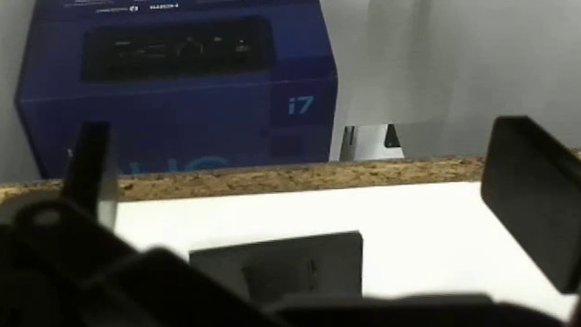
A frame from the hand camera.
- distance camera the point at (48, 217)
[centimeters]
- Its depth is about 10.6 centimeters.
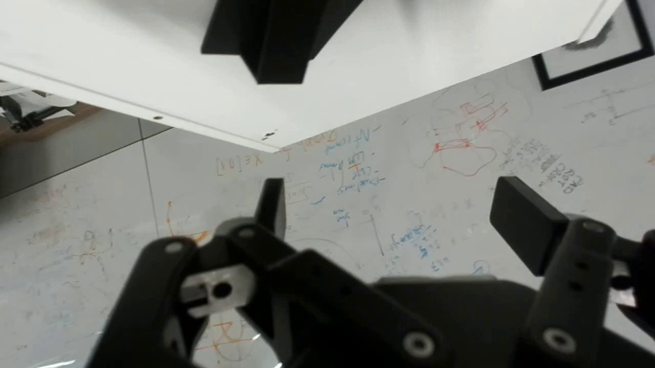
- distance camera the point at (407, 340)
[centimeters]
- Its depth is about 7.0 centimeters.
